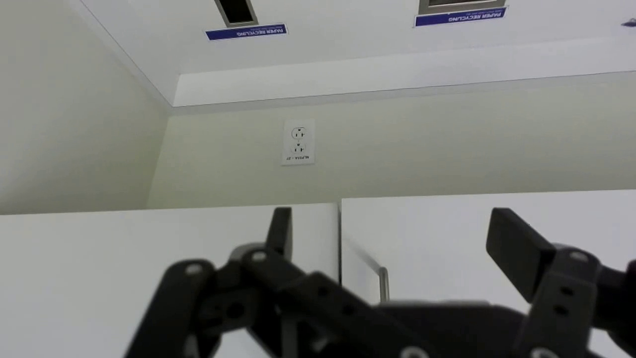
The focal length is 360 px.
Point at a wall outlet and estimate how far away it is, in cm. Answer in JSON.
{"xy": [298, 142], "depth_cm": 82.1}
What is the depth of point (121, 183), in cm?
73.1
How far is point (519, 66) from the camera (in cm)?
80.5
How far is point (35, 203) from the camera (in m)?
0.546
